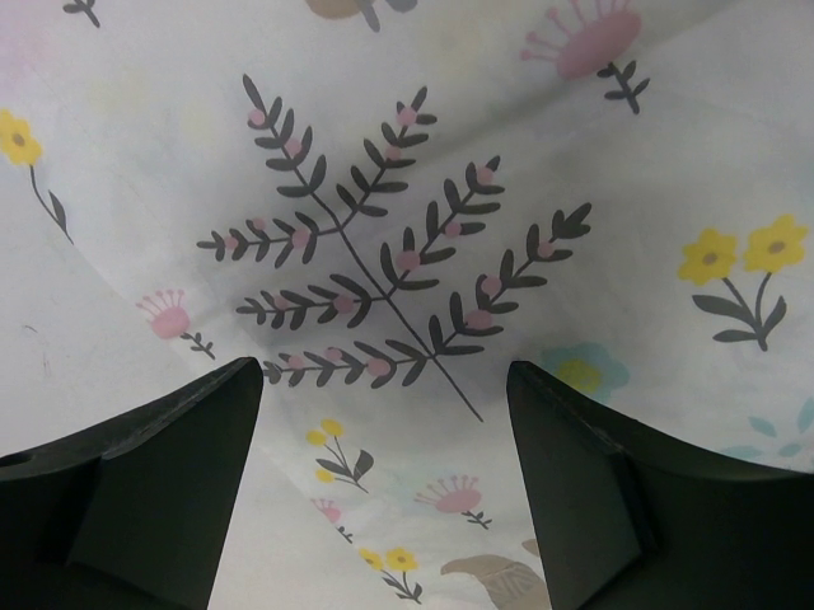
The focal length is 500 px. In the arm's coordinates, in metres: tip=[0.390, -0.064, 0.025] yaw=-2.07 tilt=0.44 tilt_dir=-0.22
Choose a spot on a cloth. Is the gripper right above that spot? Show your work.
Cloth: pixel (391, 200)
Where the gripper would land: (385, 361)
Offset right in the image ≈ 0.002 m
Offset up in the image ≈ 0.050 m
Image right, in the arm's axes = (cos(yaw), sin(yaw)) = (cos(-2.07), sin(-2.07)) = (-0.479, -0.878)
Image up, in the arm's axes = (-sin(yaw), cos(yaw)) = (0.878, -0.479)
Move = offset right × image right + offset up × image up = 0.002 × (-0.479, -0.878) + 0.050 × (0.878, -0.479) = (0.043, -0.026) m
Goal = tip + move = (0.390, -0.064) + (0.043, -0.026) = (0.433, -0.090) m
Length of the move = √(0.043² + (-0.026)²) = 0.050 m
Lined up (within 0.02 m)? 0.050 ≥ 0.02, so no
